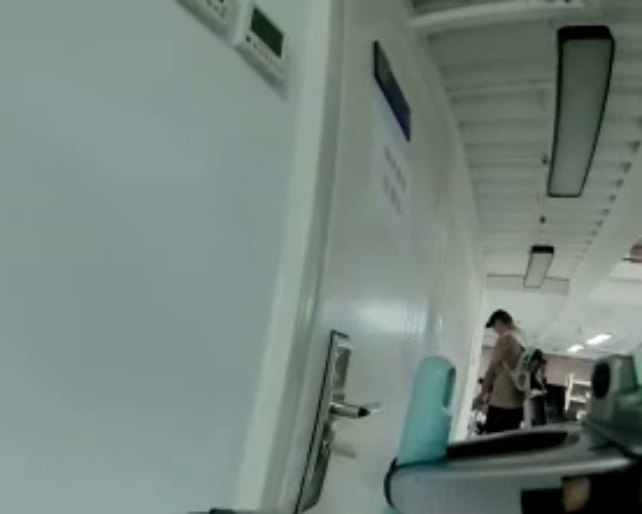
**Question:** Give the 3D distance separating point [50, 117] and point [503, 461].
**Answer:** 14 inches.

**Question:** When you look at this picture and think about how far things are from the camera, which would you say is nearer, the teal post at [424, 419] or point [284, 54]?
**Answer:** The teal post at [424, 419].

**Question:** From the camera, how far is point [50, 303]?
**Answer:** 8 inches.

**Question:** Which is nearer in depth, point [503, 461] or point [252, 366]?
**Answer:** Point [503, 461].

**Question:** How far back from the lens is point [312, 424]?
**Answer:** 22 inches.

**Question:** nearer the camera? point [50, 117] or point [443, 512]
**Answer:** Point [443, 512].

